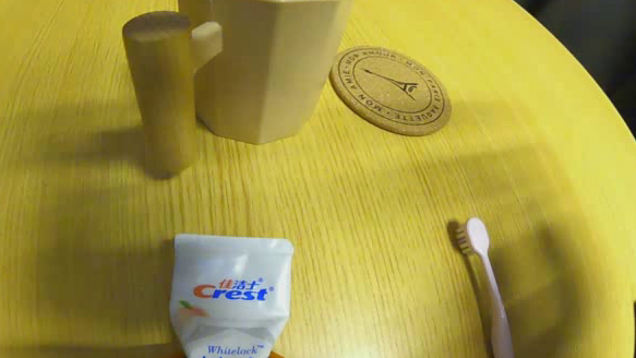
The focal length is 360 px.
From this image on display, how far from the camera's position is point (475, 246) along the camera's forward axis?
187 mm

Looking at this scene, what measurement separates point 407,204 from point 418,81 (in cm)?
12.1

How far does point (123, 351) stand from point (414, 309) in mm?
148

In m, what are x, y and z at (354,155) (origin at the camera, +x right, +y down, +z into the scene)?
(0.022, -0.016, 0.208)

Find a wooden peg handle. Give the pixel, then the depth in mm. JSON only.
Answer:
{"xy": [160, 93], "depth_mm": 110}

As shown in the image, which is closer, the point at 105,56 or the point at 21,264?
the point at 21,264

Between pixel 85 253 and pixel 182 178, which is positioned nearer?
pixel 85 253

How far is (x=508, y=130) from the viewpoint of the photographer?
26.3 centimetres

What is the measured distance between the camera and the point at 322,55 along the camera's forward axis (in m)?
0.156

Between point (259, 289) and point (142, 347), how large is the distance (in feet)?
0.217

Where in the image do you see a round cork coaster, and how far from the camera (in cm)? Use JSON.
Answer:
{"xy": [391, 91], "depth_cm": 24.2}

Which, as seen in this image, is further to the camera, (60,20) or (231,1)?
(60,20)

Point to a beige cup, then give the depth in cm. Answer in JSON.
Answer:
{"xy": [263, 58], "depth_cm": 13.9}

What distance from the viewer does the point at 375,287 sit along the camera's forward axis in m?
0.171

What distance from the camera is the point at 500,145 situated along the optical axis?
0.249m

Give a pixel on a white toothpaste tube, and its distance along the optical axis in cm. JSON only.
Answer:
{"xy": [229, 325], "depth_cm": 11.9}

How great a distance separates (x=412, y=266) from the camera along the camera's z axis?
0.182m

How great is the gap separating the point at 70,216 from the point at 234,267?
0.319 ft

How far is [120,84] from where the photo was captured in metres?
0.196

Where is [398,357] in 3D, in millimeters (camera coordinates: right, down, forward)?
(47, 100, 155)

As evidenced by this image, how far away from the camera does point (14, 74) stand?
0.183 m
